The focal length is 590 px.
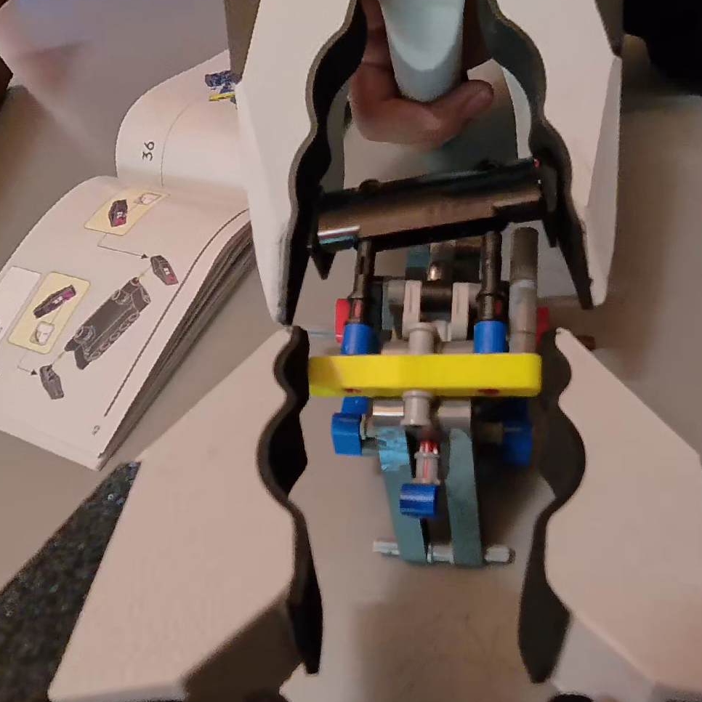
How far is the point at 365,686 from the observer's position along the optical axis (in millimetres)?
151

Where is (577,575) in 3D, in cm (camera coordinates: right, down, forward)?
(2.9, 2.9, 7.0)

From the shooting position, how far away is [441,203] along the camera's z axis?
0.477 ft

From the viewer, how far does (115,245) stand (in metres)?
0.27

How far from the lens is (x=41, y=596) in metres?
0.07

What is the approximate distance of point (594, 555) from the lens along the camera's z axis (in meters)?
0.07

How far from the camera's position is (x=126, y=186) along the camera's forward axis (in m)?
0.30

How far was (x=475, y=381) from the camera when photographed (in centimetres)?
12.7

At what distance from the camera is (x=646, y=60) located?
0.28m

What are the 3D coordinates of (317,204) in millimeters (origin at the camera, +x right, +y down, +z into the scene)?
(-7, -38, 161)

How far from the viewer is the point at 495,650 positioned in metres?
0.15

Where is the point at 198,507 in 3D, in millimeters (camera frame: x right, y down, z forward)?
(-21, 23, 86)
